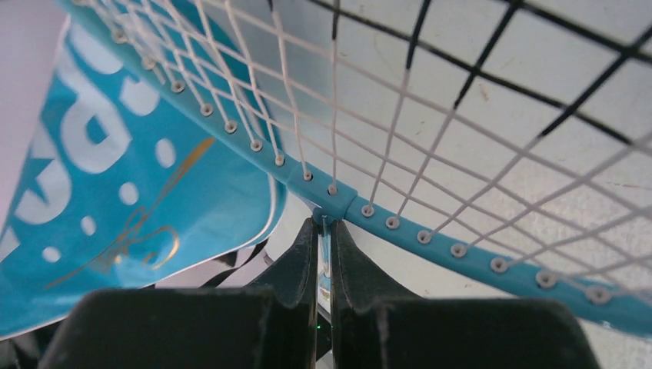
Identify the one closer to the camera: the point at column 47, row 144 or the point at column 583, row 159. point at column 583, row 159
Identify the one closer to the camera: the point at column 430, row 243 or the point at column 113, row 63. point at column 430, row 243
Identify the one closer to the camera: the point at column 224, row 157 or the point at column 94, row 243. point at column 224, row 157
